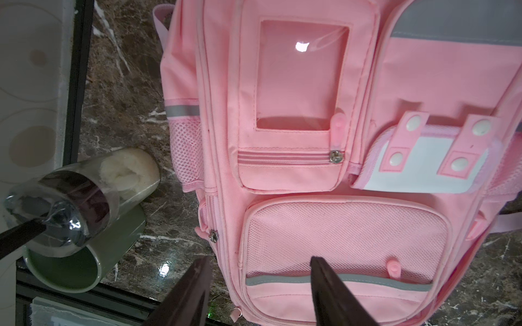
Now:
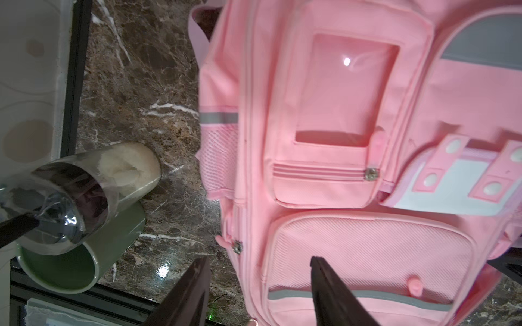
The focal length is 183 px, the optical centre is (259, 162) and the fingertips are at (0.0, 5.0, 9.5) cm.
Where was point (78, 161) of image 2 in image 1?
[81, 169]
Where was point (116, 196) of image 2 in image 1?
[117, 201]
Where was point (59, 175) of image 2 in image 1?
[63, 183]
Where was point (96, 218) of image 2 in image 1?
[98, 223]
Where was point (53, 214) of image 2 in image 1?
[59, 220]
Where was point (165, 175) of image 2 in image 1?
[164, 179]
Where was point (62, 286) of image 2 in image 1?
[66, 285]
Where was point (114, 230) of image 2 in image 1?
[115, 232]
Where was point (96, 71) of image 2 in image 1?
[97, 80]
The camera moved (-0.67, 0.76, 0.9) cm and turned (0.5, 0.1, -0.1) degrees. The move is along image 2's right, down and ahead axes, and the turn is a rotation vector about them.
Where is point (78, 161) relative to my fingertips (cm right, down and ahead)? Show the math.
In image 1: (81, 169)
Lens distortion: small
Corrected for the turn = (81, 169) rotated by (-0.5, -0.1, 0.1) degrees = (80, 170)
Shift in y = 170 - 161 = 9 px, too small to triangulate
Estimated depth ≈ 15.8 cm
Right of the camera = (x - centre x) · depth / focal length = (78 - 259) · 15.8 / 183 = -15.6 cm
Down from the camera = (y - centre y) · depth / focal length = (161 - 162) · 15.8 / 183 = -0.1 cm
From the fingertips = (right, down, depth) - fingertips = (-15.6, -0.1, 15.8) - (0.0, 5.0, 9.5) = (-15.6, -5.1, 6.3) cm
Between the fingers? no
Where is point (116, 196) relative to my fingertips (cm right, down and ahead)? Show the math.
In image 1: (117, 201)
Lens distortion: small
Corrected for the turn = (117, 201) rotated by (-0.5, -0.1, 0.1) degrees = (116, 202)
Shift in y = 202 - 196 = 6 px, too small to triangulate
Estimated depth ≈ 17.4 cm
Right of the camera ≈ -13.7 cm
Down from the camera ≈ 3.1 cm
From the fingertips = (right, down, depth) - fingertips = (-13.7, 3.1, 17.4) - (0.0, 5.0, 9.5) = (-13.7, -1.9, 7.9) cm
Between the fingers? no
